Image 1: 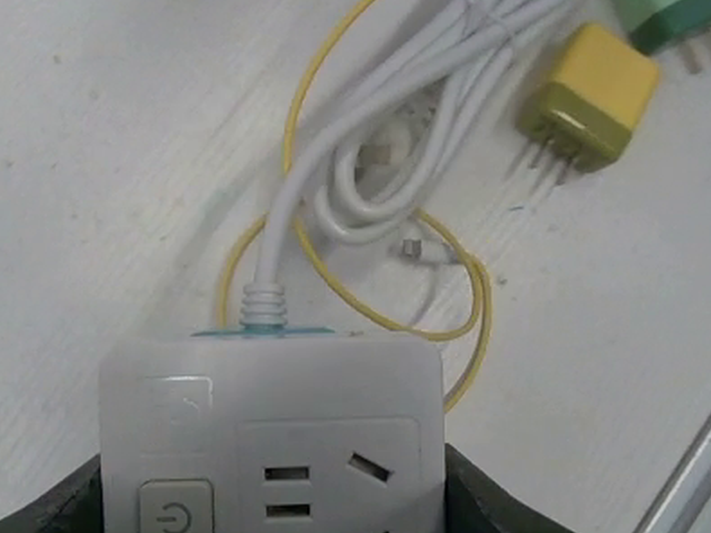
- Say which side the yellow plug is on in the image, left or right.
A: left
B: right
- B: right
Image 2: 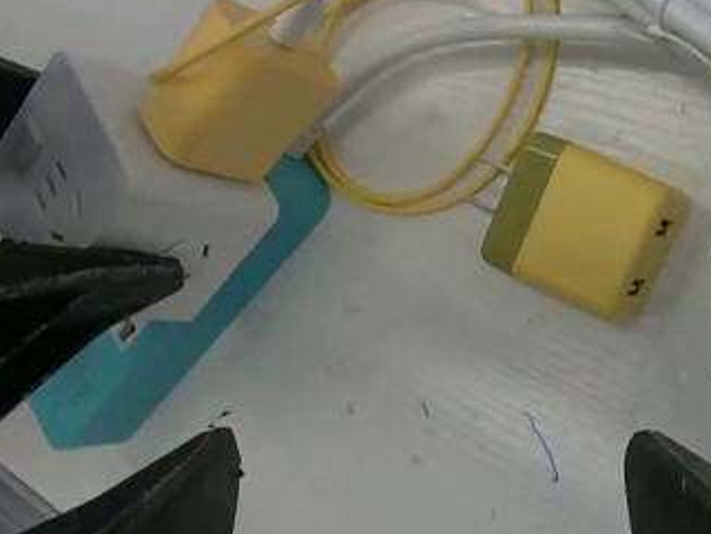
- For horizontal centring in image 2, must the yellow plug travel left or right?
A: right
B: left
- B: left
